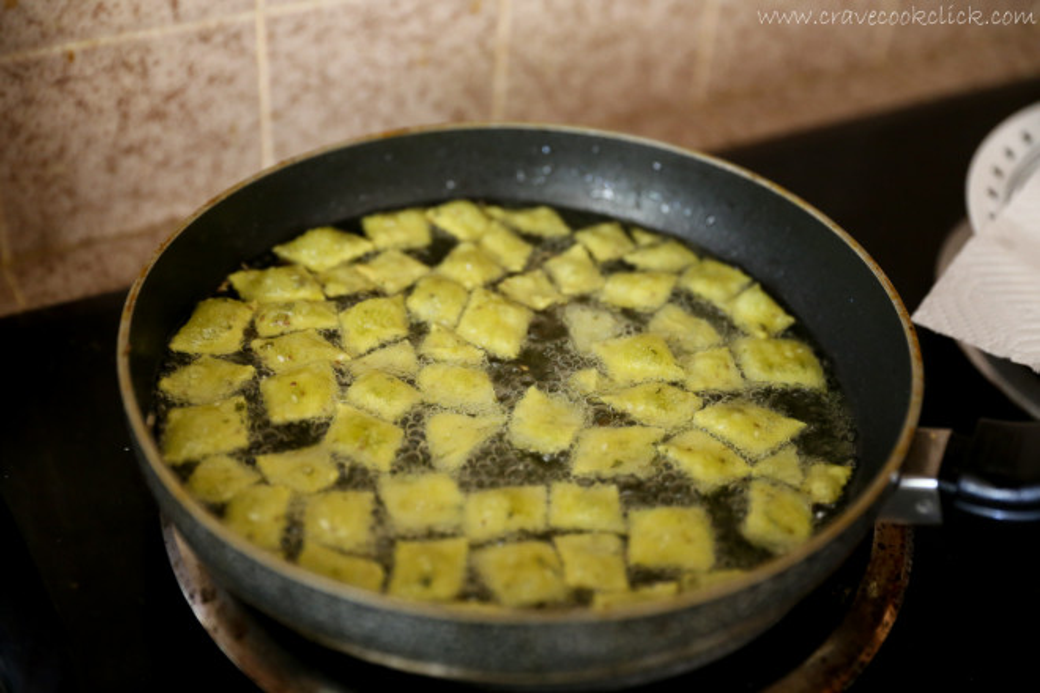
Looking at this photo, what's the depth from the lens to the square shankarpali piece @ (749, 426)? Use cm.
The camera is 51.3 centimeters from the square shankarpali piece @ (749, 426).

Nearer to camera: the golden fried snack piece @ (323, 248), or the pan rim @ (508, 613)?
The pan rim is the nearer one.

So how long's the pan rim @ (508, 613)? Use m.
Approximately 0.218 meters.

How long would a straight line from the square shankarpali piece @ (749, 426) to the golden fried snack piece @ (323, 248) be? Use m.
It's about 0.172 meters.

